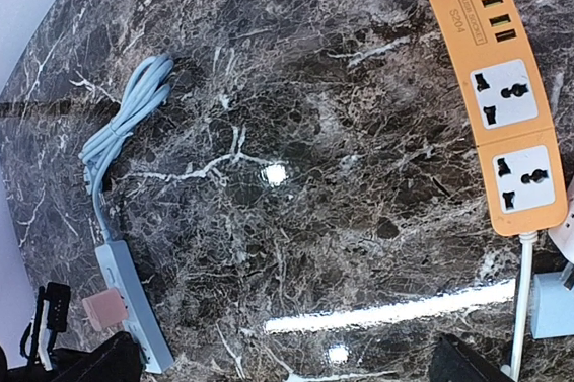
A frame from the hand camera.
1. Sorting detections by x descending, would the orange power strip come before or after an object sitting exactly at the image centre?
Before
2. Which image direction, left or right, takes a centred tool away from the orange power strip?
Left
